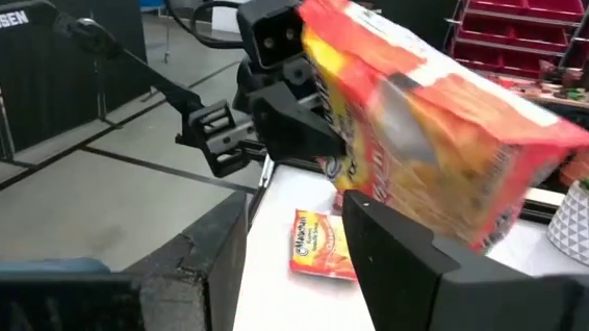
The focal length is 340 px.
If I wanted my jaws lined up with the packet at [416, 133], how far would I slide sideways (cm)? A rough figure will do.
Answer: 4 cm right
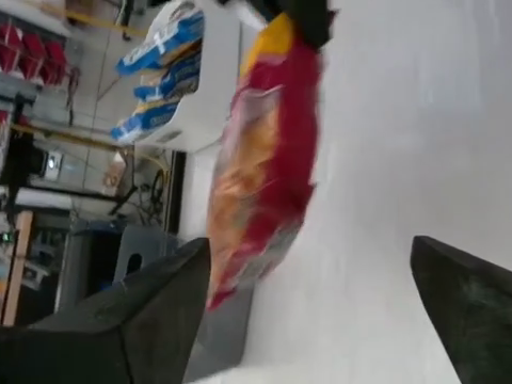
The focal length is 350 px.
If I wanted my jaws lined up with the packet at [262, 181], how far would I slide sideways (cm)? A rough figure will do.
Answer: 2 cm left
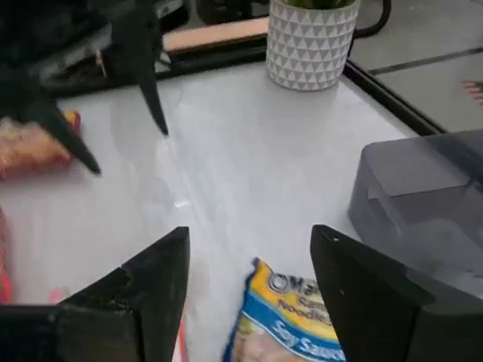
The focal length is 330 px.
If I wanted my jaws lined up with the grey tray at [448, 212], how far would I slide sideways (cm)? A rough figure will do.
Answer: 24 cm right
